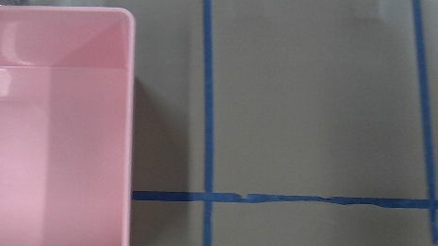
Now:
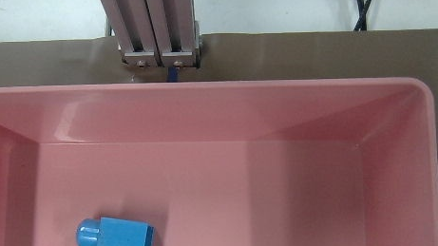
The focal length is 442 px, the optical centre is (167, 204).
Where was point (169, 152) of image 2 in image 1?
out of view
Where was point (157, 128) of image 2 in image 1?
out of view
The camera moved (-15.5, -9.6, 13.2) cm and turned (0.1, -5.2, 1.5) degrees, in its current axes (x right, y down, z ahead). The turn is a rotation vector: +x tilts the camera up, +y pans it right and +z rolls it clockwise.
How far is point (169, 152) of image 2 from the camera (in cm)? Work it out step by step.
Same point in image 1: out of view, so can't triangulate
Depth by eye ≈ 37.9 cm
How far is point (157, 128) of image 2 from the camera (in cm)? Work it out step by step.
Same point in image 1: out of view, so can't triangulate
Depth by eye ≈ 35.0 cm
